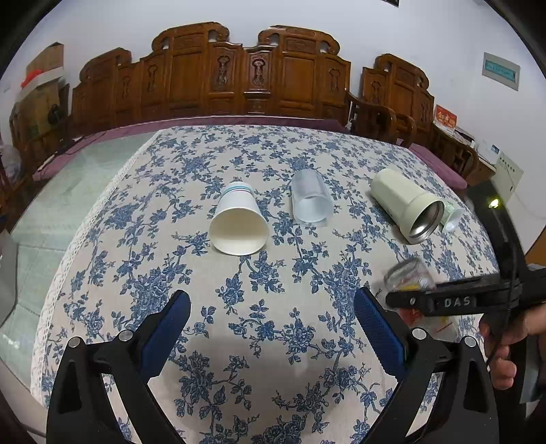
I'd like to know the distance between the blue floral tablecloth at (273, 342) and the frosted plastic cup at (311, 203). Use mm.
=> 196 mm
Guess how far the white paper cup at (239, 222) is from the lens. Use mm.
=> That's 235 mm.
Which sits in front relative to the camera, the surface at (426, 140) or the cream steel-lined tumbler at (406, 205)?
=> The cream steel-lined tumbler at (406, 205).
